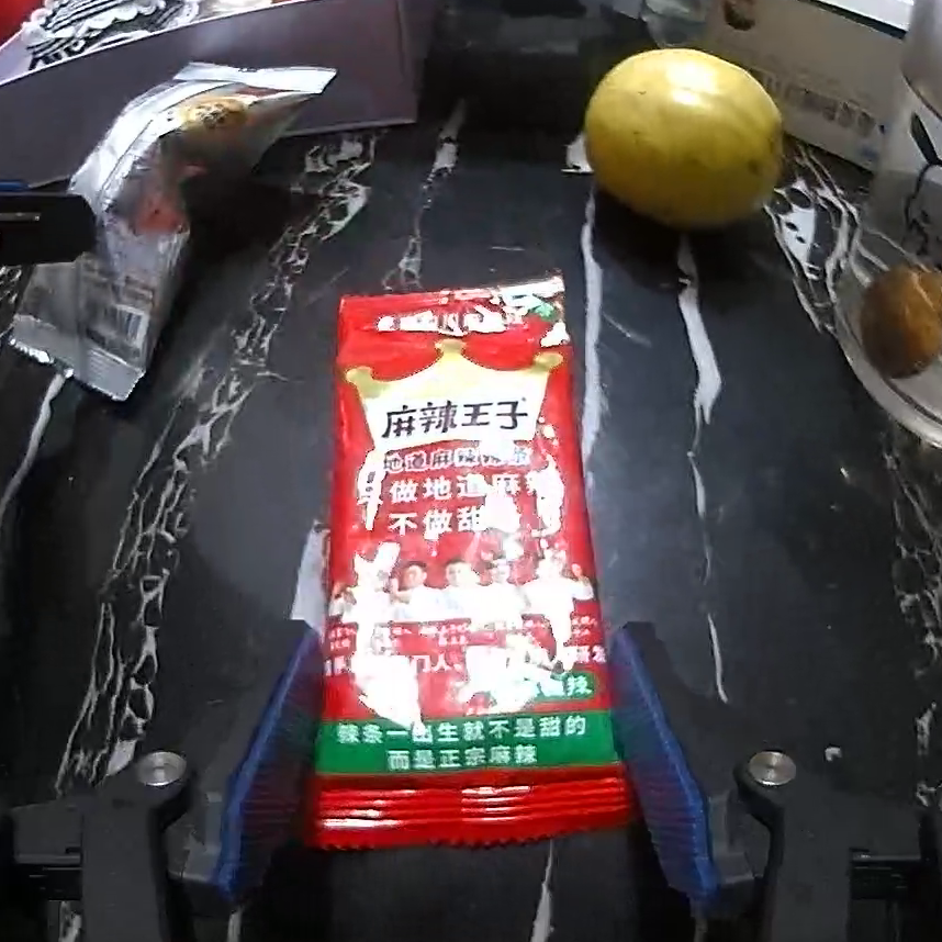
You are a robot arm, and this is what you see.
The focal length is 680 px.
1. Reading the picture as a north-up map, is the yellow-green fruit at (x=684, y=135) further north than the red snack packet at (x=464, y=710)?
yes
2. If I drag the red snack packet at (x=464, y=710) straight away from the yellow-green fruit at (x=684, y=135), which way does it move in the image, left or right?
left
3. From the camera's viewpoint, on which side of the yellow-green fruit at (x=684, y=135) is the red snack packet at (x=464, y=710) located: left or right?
left
